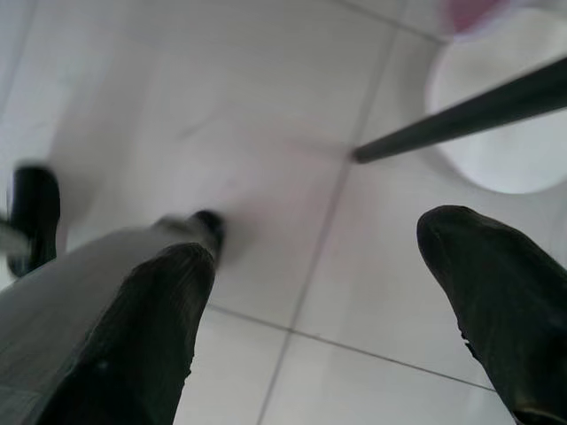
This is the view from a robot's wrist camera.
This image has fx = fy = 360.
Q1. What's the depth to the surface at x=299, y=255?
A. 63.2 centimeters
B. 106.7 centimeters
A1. A

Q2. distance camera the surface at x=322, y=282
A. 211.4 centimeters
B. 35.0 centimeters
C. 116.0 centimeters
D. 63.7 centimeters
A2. D

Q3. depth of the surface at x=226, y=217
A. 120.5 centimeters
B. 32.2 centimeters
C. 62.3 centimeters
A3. C

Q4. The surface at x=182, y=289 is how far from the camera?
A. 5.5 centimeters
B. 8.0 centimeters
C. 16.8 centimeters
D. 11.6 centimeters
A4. B

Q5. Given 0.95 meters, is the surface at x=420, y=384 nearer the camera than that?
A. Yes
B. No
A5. A

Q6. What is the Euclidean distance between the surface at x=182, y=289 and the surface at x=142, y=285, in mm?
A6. 10 millimeters.

